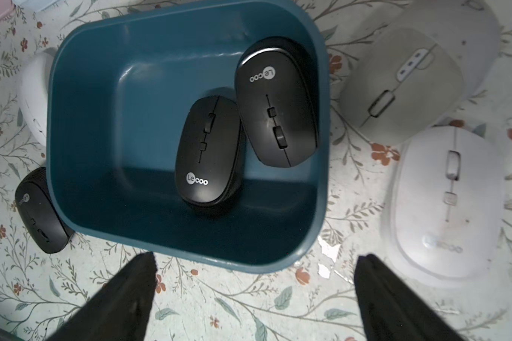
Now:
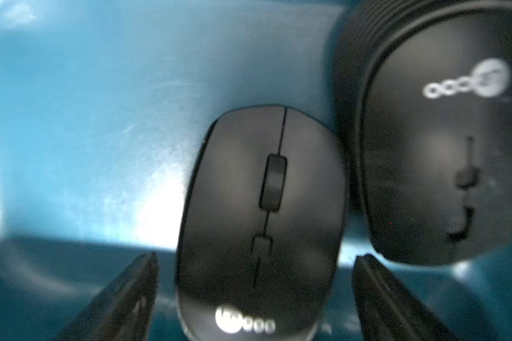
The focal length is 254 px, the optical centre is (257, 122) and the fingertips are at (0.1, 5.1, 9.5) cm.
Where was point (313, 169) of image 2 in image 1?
[225, 118]
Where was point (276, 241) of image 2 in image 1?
[208, 144]
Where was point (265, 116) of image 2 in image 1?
[210, 99]
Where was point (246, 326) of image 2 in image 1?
[197, 181]
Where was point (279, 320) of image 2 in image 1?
[209, 179]
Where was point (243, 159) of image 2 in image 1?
[200, 115]
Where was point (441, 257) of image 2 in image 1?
[285, 161]
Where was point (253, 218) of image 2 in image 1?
[200, 136]
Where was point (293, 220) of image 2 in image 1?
[215, 137]
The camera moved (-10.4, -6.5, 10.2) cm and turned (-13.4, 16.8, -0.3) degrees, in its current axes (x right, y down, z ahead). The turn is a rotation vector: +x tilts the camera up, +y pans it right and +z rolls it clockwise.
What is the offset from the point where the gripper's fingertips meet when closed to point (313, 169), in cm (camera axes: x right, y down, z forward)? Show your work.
In image 1: (225, 118)
Lens distortion: small
With the camera's turn undone = (225, 118) rotated by (13.4, -16.8, 0.3) degrees = (141, 53)
Shift in x = 141 - 313 = -172 px
Pixels from centre = 141 - 257 = -116 px
Depth = (focal length * move right - pixels from centre * move ahead) / shift = (254 * (-10.4) - (-116) * 10.2) / (-172) = (-2641.6 - (-1183.2)) / (-172) = -1458.4 / (-172) = 8.5 cm
Right of the camera = (x - centre x) * depth / focal length = (313 - 257) * 8.5 / 254 = 1.9 cm
Down from the camera = (y - centre y) * depth / focal length = (169 - 122) * 8.5 / 254 = 1.6 cm
Offset = (right, down, depth) - fingertips = (1.9, 1.6, 8.5) - (0.1, 5.1, 9.5) = (1.8, -3.5, -1.0) cm
Is that point where the fingertips would close? no
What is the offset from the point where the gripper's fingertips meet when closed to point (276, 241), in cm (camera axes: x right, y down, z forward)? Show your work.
In image 1: (208, 144)
Lens distortion: small
With the camera's turn undone = (208, 144) rotated by (13.4, -16.8, 0.3) degrees = (122, 82)
Shift in y = 82 - 241 = -159 px
Pixels from centre = 82 - 122 = -40 px
Depth = (focal length * move down - pixels from centre * move ahead) / shift = (254 * (-6.5) - (-40) * 10.2) / (-159) = (-1651 - (-408)) / (-159) = -1243 / (-159) = 7.8 cm
Right of the camera ~ 0.6 cm
Down from the camera ~ 3.4 cm
Offset = (right, down, depth) - fingertips = (0.6, 3.4, 7.8) - (0.1, 5.1, 9.5) = (0.5, -1.7, -1.7) cm
Is that point where the fingertips would close? no
